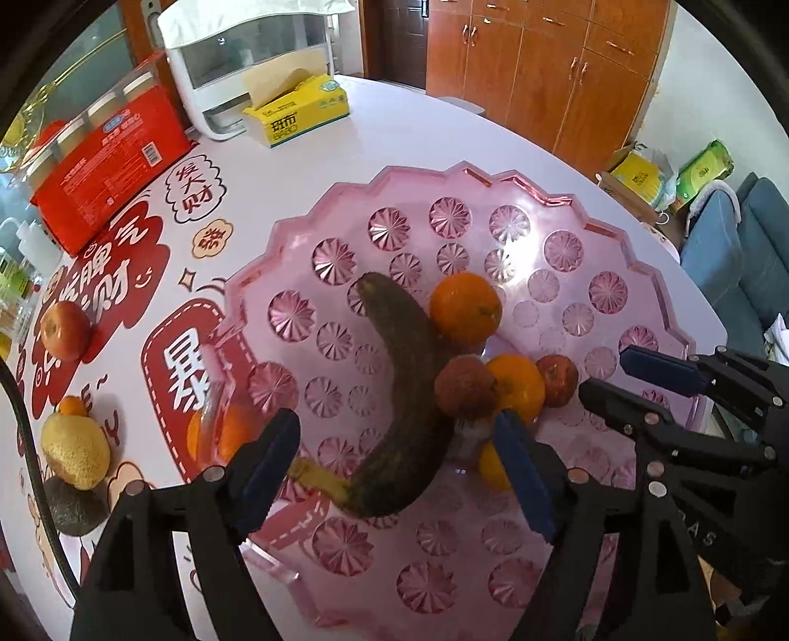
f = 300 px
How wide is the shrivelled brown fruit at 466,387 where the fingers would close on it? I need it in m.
0.029
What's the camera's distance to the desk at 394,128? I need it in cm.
34.0
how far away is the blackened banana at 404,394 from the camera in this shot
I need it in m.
0.152
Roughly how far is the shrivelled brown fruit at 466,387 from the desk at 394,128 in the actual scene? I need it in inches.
14.5
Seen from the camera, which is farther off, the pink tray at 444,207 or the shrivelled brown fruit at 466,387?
pink tray
